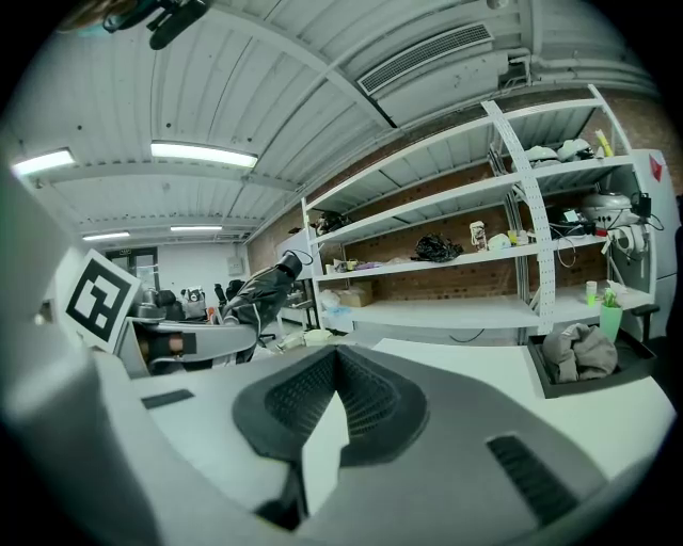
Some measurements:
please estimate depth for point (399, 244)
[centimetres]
175.3 centimetres
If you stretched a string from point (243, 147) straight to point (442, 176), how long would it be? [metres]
2.427 metres
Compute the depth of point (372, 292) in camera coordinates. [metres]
2.044 metres
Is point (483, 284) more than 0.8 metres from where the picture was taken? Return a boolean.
True
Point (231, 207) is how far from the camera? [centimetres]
304.9 centimetres
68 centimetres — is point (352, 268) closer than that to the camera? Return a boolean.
False
